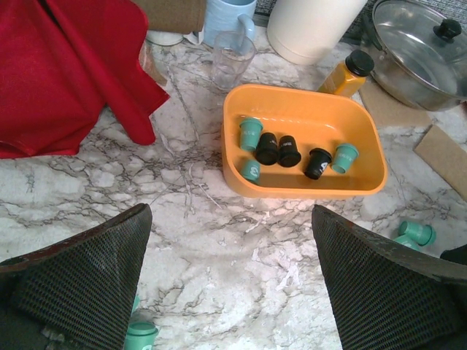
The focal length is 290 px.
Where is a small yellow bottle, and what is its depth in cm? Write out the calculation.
Pixel: (347, 76)
Endpoints: (336, 67), (360, 87)
Size in the image = sqrt((360 - 336)**2 + (87 - 67)**2) = 31 px
Physical size ~ 5.0 cm
Depth = focal length * physical size / size in the image = 290 * 5.0 / 31 = 46.8 cm
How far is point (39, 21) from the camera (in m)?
0.246
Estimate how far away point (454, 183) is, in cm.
53.2
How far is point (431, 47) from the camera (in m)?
0.627
